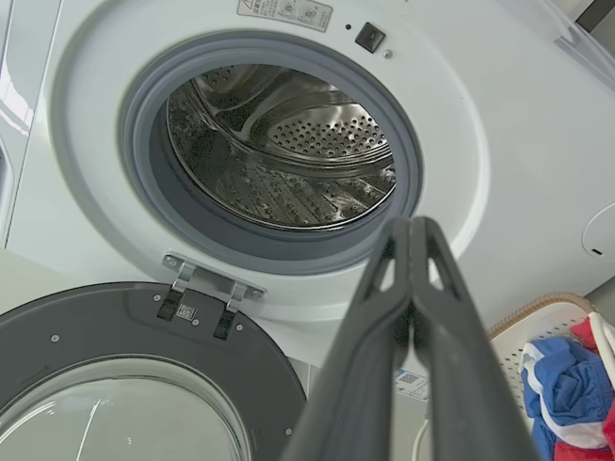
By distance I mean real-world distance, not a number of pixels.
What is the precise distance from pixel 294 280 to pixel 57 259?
30.7 centimetres

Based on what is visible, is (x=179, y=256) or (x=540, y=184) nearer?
(x=540, y=184)

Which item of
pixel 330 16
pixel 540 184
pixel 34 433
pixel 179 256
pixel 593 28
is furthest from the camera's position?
pixel 593 28

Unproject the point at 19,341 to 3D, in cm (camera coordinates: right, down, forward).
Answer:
(-31.2, 12.1, 58.4)

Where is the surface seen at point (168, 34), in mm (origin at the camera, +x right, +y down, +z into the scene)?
(-128, -183, 456)

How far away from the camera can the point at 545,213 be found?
0.51m

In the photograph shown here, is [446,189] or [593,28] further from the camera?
[593,28]

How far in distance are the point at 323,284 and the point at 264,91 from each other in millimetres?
405

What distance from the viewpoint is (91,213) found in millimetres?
631

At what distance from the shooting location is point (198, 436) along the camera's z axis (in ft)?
1.99

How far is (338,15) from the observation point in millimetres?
415

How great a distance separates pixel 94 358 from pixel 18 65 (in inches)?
12.85

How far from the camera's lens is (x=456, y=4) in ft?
1.22

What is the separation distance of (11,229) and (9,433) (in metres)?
0.25

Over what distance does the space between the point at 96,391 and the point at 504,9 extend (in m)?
0.59

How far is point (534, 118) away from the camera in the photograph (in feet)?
1.42

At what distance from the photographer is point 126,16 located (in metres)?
0.45

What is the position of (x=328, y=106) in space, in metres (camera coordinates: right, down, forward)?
(0.038, -0.236, 0.887)

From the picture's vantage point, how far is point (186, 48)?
46.4cm

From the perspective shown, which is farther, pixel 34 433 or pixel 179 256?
pixel 179 256

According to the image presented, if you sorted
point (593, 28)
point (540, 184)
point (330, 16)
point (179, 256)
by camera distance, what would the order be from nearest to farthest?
point (330, 16) < point (540, 184) < point (179, 256) < point (593, 28)

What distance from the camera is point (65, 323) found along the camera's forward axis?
604mm

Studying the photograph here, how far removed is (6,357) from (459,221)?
20.80 inches
